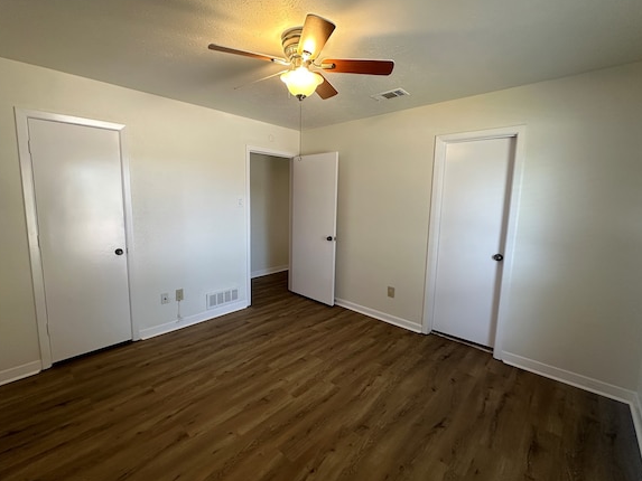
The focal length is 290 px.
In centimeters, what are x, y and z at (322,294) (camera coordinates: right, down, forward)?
(0, 74, 396)

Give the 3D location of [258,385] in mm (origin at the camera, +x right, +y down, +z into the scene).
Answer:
(-501, 1133, 2256)

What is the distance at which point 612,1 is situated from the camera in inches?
56.1

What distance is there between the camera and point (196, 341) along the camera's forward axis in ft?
9.39

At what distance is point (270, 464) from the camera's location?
160 centimetres

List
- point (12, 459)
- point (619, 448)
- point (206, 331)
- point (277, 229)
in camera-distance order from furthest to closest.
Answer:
point (277, 229) → point (206, 331) → point (619, 448) → point (12, 459)

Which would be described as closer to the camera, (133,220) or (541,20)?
(541,20)

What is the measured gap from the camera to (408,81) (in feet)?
7.75

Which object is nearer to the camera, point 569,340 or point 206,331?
point 569,340

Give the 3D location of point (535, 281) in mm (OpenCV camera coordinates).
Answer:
(1796, 341, 2547)

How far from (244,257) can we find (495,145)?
9.73ft

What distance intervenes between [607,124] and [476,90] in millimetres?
944

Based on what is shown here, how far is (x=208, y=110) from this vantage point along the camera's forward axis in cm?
308

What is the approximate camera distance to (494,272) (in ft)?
9.30

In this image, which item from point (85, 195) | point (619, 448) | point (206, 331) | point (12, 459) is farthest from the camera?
point (206, 331)

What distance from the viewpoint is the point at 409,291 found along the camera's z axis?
3306 millimetres

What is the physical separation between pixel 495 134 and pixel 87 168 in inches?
141

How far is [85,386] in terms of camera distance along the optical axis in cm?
213

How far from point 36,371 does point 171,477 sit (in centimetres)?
171

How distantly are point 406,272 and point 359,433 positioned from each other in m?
1.84

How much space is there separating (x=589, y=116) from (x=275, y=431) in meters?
3.16

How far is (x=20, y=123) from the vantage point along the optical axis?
200 cm

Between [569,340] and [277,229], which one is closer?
[569,340]
